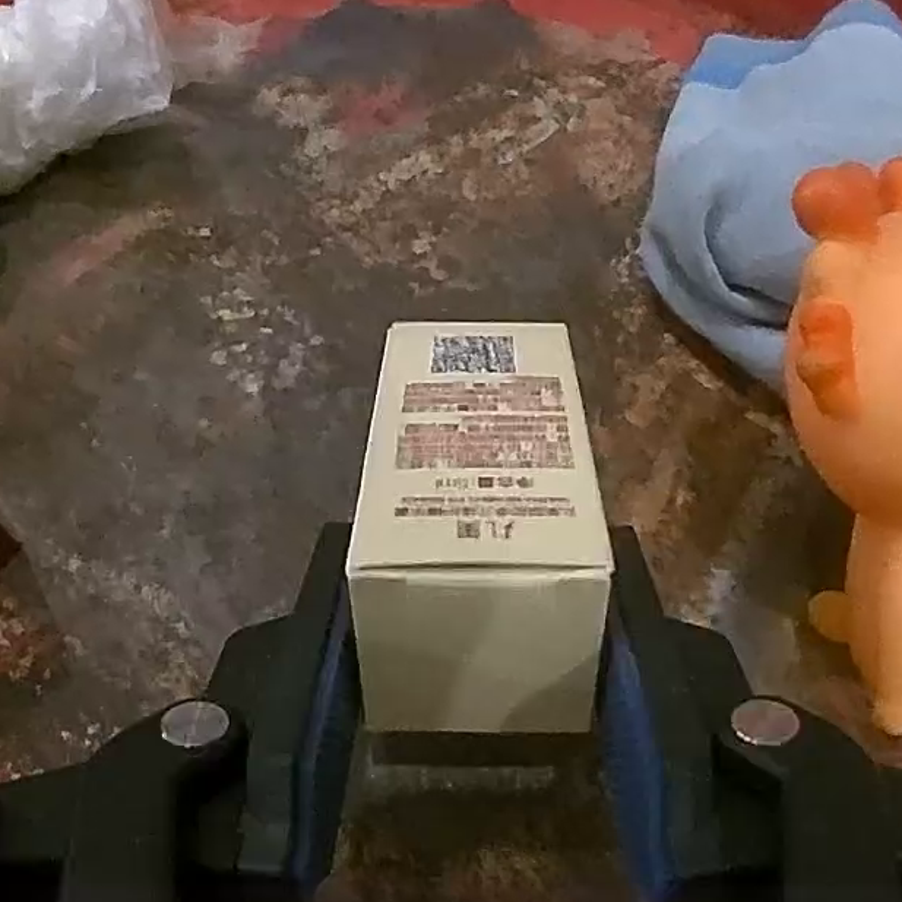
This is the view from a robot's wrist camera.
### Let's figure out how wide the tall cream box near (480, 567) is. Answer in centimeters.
approx. 2.8 cm

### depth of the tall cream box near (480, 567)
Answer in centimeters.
approx. 9.4 cm

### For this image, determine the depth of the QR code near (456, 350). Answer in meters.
approx. 0.131 m

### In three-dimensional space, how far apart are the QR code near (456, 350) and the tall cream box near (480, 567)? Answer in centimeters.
approx. 4.3 cm

